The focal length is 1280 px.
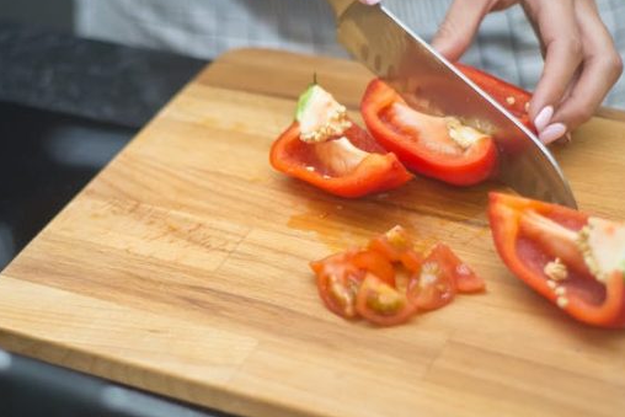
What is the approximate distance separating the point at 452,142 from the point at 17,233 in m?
0.37

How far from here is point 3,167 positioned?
117 centimetres

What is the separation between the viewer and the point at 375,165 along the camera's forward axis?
1049 millimetres

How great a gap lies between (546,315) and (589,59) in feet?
1.03

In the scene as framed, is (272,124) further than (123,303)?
Yes

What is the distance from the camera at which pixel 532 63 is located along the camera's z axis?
1.44m

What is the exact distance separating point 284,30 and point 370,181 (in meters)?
0.47

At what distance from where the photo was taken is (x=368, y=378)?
86 cm

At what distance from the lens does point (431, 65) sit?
1.11 meters

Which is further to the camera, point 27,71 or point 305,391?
point 27,71

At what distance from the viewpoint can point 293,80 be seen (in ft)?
4.09

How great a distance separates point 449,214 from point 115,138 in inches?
13.5

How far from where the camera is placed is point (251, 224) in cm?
104

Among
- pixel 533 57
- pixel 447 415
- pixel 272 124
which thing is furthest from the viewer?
pixel 533 57

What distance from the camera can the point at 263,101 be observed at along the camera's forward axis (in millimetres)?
1218

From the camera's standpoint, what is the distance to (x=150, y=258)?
0.99m

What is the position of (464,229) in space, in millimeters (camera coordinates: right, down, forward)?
(121, 17, 1044)

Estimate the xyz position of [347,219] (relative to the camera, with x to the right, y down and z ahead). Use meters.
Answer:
(0.03, 0.01, 1.06)

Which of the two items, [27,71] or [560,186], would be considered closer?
[560,186]

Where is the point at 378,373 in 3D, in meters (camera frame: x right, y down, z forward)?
(0.04, 0.11, 0.87)

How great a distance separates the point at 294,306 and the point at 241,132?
10.9 inches

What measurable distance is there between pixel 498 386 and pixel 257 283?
205 mm

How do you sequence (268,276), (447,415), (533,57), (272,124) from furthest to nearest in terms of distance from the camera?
(533,57)
(272,124)
(268,276)
(447,415)
